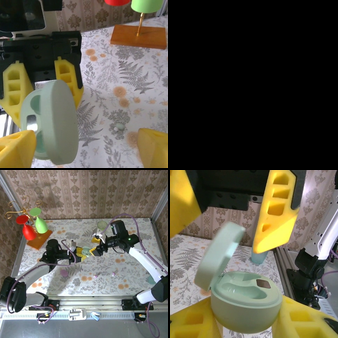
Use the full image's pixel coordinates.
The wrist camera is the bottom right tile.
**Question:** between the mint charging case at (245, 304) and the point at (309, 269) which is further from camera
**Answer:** point at (309, 269)

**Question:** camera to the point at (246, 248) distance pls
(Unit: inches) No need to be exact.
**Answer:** 27

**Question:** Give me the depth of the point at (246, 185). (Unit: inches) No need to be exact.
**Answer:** 6

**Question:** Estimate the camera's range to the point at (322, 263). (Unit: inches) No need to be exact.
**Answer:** 17

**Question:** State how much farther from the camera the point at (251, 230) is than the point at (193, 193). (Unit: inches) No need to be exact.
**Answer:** 24

